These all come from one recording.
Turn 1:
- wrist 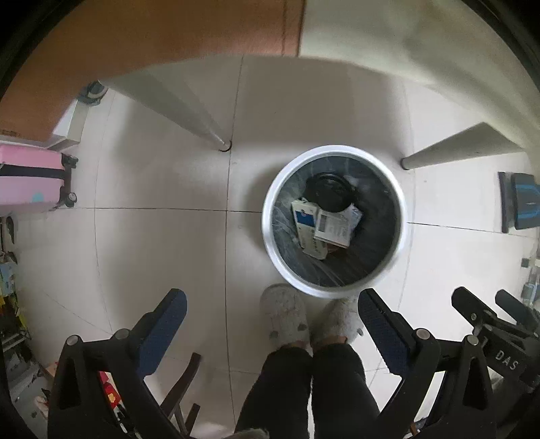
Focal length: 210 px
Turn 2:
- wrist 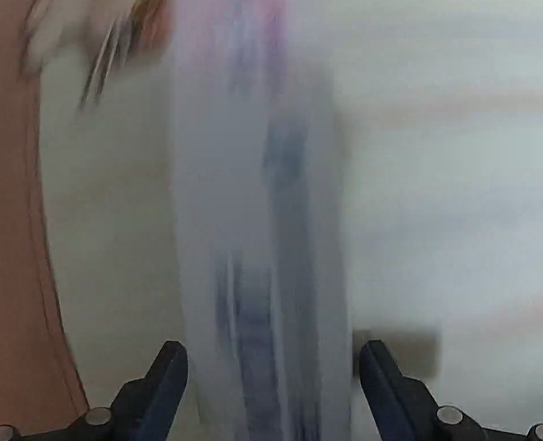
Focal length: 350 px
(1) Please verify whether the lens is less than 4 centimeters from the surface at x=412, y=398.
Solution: no
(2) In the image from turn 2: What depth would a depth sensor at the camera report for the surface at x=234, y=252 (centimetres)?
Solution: 11.1 centimeters
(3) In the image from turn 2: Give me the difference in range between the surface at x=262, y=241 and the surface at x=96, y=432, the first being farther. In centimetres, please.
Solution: 4.8 centimeters
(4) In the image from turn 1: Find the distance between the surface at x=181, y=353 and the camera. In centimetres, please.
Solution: 39.3 centimeters
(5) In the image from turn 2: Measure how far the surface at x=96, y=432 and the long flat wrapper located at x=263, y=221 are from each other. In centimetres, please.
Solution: 7.8 centimeters
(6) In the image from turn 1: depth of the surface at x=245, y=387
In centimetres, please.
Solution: 39.9 centimeters
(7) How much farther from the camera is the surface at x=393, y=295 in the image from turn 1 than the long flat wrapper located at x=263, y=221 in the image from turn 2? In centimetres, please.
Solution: 24.2 centimeters
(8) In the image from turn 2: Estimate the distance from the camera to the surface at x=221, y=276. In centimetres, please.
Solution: 11.1 centimeters
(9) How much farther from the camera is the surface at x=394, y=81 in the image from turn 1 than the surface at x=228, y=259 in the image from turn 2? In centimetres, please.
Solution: 19.7 centimeters
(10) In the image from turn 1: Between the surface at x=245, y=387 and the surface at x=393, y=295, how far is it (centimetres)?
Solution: 40.1 centimeters
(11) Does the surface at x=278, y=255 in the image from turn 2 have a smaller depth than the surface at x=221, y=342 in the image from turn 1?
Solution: yes
